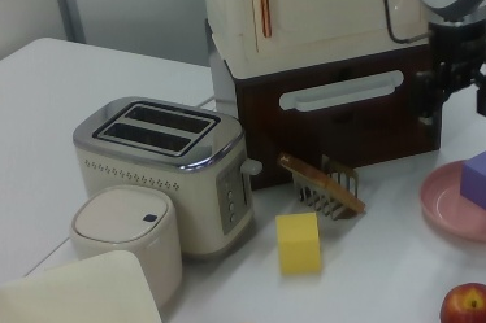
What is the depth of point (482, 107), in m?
1.120
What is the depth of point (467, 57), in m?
1.020
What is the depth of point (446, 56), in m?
1.026
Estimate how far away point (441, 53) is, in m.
1.028
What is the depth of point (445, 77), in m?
1.047
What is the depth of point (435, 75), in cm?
104.5
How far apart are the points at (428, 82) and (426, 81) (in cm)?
0.5
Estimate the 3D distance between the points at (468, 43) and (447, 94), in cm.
7.8
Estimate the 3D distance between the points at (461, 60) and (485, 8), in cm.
7.2
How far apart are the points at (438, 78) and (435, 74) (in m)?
0.006
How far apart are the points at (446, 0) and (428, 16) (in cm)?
16.0
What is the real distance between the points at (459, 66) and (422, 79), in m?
0.061
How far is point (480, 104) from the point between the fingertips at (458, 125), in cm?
4.6
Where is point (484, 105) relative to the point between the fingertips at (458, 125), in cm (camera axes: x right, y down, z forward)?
3.8, -2.8, 0.4
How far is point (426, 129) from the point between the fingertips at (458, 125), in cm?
5.5
